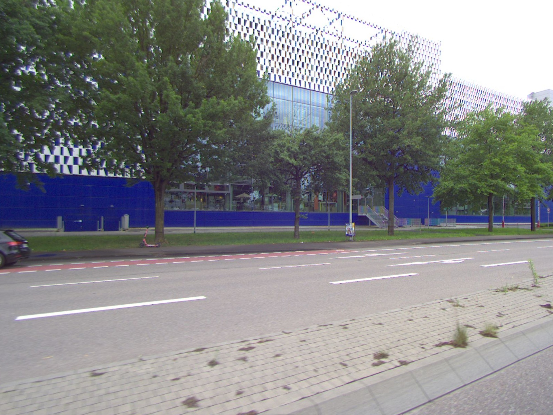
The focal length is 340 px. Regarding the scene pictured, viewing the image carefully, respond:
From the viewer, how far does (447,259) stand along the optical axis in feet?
39.3

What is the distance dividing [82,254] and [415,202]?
47767 mm

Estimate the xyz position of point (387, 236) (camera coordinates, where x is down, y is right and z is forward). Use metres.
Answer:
(2.11, 8.45, 25.67)

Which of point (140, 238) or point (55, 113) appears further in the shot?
point (140, 238)

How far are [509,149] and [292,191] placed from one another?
23.1m

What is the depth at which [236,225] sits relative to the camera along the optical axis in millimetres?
37450

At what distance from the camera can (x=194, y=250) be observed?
17.7 metres

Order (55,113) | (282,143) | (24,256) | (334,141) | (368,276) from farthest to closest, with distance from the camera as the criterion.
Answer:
(334,141)
(282,143)
(55,113)
(24,256)
(368,276)

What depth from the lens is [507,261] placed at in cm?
1133

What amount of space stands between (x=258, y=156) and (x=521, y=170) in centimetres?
3102

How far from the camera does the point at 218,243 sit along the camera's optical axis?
812 inches

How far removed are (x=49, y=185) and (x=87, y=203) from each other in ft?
10.9

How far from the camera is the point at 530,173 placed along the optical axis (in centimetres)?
3434

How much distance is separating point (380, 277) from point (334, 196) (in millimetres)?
49565

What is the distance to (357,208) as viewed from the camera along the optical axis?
47016 millimetres

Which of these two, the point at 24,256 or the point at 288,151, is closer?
the point at 24,256

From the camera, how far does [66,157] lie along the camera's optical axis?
31.3 metres

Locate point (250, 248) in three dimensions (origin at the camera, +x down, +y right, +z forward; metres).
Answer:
(2.13, -1.41, 18.57)

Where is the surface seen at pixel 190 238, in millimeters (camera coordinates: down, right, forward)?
(2094, -6133, 24423)

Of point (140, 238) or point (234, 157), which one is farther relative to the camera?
point (140, 238)

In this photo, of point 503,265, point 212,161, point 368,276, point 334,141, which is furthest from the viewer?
point 334,141

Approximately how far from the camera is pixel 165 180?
2198 centimetres

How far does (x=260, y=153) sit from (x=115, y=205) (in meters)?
18.9
